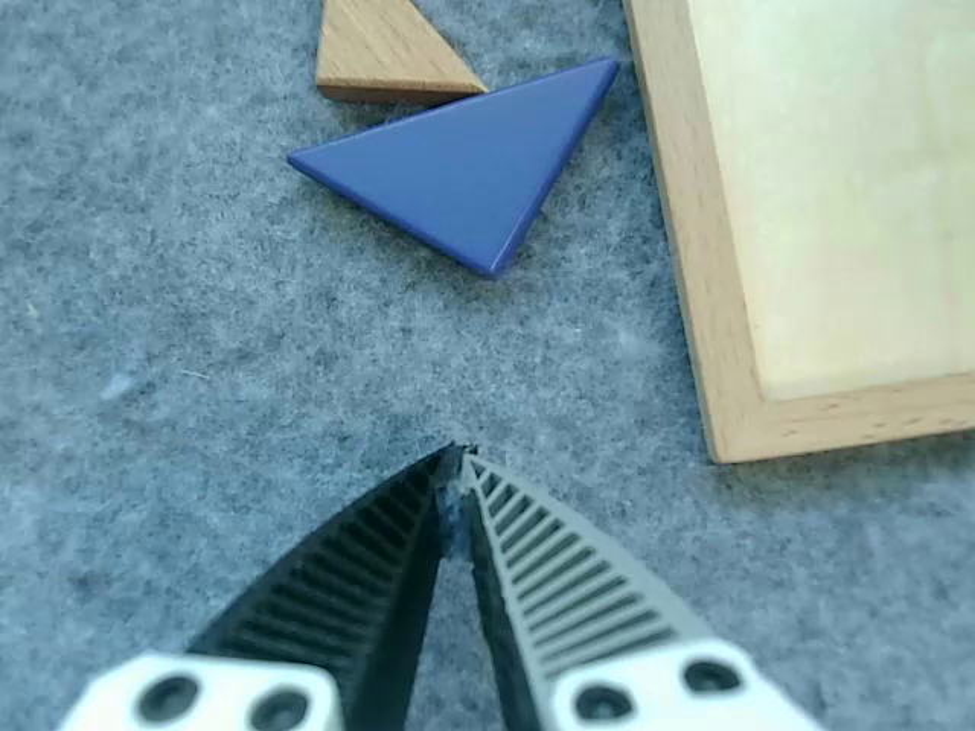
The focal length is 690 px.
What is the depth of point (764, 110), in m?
0.127
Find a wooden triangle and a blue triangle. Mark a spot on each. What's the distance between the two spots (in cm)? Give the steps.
Wooden triangle: pixel (390, 54), depth ≈ 13.2 cm
Blue triangle: pixel (465, 169), depth ≈ 12.7 cm
Gap across the image ≈ 2.7 cm
Depth gap = 13.2 - 12.7 = 0.5 cm
Total distance = √(gap across the image² + depth gap²) = √(2.7² + 0.5²) = 2.7 cm
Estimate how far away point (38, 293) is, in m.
0.145
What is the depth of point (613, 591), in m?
0.089
